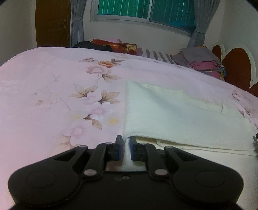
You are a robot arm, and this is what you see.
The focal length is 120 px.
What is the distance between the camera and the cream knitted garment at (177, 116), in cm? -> 20.1cm
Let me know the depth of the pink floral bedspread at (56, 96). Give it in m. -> 0.217m
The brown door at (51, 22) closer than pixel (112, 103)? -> nope
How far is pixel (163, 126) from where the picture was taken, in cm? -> 17.6cm
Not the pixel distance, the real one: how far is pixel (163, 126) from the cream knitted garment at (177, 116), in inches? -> 1.8in
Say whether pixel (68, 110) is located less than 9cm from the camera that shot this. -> nope
